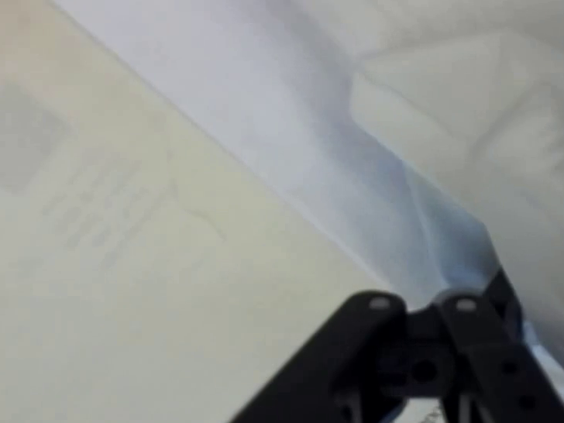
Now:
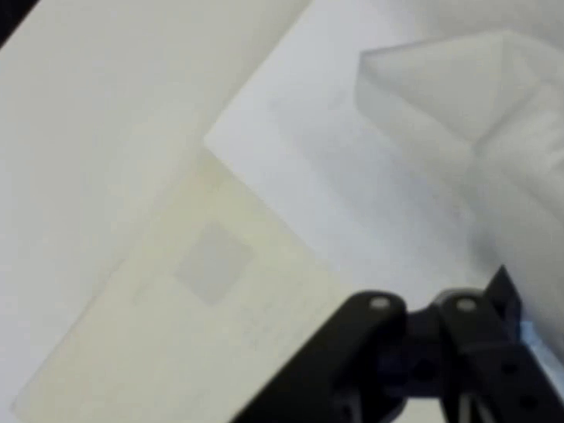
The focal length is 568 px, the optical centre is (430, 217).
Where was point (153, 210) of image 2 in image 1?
out of view
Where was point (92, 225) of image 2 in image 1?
out of view
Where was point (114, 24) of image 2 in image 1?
out of view
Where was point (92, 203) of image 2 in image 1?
out of view
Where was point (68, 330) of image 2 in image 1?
out of view
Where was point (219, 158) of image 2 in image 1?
out of view
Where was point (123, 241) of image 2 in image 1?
out of view
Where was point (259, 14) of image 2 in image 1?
out of view
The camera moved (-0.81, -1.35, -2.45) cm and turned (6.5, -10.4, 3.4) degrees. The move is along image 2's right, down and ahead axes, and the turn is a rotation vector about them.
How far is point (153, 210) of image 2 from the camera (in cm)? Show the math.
Match in image 1: out of view, so can't triangulate
Depth: about 21.5 cm
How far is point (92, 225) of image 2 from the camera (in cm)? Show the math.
Match in image 1: out of view, so can't triangulate
Depth: about 21.8 cm
